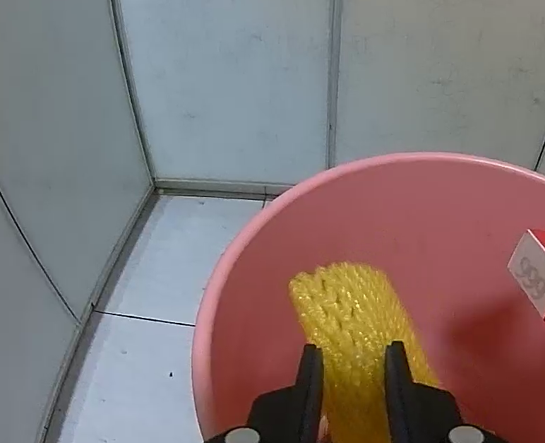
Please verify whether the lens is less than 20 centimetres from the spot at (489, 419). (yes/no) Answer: no
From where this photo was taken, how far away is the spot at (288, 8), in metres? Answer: 0.620
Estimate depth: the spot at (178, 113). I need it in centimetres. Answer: 79.5
